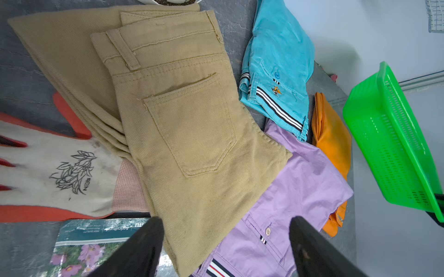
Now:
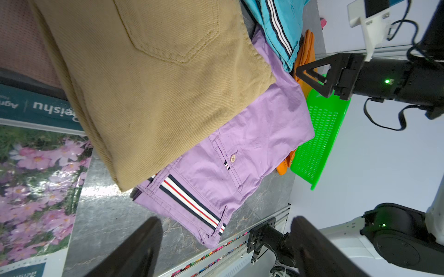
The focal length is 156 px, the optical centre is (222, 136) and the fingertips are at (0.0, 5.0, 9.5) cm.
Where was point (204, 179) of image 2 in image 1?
[242, 258]
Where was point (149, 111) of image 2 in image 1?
[195, 215]
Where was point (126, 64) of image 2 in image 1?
[181, 191]
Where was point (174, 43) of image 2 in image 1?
[207, 160]
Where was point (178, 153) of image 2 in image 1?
[217, 241]
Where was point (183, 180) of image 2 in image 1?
[224, 262]
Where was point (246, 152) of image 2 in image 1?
[280, 222]
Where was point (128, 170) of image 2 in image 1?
[185, 264]
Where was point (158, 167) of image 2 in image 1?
[204, 255]
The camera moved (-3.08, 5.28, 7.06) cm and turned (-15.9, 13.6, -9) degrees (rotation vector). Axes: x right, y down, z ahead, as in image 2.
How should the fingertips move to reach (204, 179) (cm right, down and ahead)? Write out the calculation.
Match in image 1: (242, 258)
Lens distortion: small, but non-square pixels can throw off triangulation
Depth by eye ~ 23.7 cm
Right of the camera ~ -2.8 cm
Down from the camera ~ 6.1 cm
From the fingertips = (right, down, depth) - fingertips = (-2.8, 6.1, 23.7) - (0.0, 5.0, 9.5) = (-2.8, 1.1, 14.2) cm
Would closing now pinch that exact spot? no
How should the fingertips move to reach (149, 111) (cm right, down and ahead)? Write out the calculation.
Match in image 1: (195, 215)
Lens distortion: small, but non-square pixels can throw off triangulation
Depth by eye ~ 14.5 cm
Right of the camera ~ -6.9 cm
Down from the camera ~ -2.2 cm
From the fingertips = (right, down, depth) - fingertips = (-6.9, -2.2, 14.5) - (0.0, 5.0, 9.5) = (-6.9, -7.2, 5.0) cm
Would closing now pinch that exact spot? no
